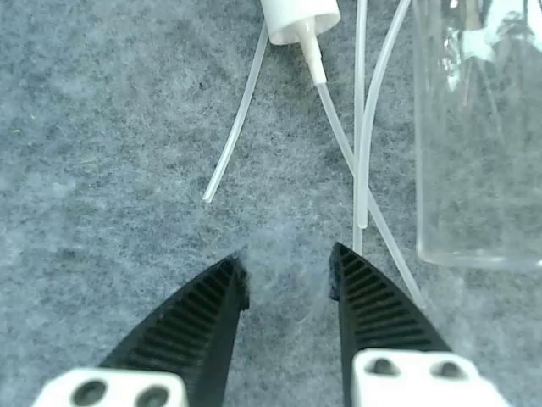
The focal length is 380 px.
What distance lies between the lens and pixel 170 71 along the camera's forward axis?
0.134 m

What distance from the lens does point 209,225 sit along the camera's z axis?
13.2 centimetres

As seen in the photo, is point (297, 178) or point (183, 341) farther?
point (297, 178)

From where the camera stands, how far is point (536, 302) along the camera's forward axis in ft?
0.411

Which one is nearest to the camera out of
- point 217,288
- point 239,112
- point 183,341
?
point 183,341

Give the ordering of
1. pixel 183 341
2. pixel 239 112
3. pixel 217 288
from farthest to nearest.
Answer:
pixel 239 112 → pixel 217 288 → pixel 183 341

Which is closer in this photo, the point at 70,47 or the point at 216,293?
the point at 216,293

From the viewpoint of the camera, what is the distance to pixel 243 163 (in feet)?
0.433

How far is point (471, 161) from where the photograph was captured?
0.419 feet

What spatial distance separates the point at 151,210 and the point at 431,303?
0.100m

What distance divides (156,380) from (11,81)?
0.124 m

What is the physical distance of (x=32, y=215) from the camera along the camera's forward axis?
0.136 m

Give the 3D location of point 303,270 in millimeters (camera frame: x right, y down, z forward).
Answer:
(11, 23, 130)

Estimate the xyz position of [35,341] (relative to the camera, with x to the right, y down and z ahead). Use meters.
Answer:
(-0.083, 0.048, 0.135)

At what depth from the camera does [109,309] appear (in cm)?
13.4

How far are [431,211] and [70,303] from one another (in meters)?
0.128

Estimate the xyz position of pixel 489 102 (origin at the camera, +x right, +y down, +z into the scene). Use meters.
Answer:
(0.073, -0.034, 0.128)

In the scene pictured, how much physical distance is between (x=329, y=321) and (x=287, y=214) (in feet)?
0.127

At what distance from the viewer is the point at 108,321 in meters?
0.133

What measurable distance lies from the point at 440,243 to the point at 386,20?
77mm

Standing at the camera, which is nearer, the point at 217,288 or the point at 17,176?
the point at 217,288

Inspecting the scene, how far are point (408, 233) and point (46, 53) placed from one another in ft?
0.466

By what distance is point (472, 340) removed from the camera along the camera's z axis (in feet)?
0.413
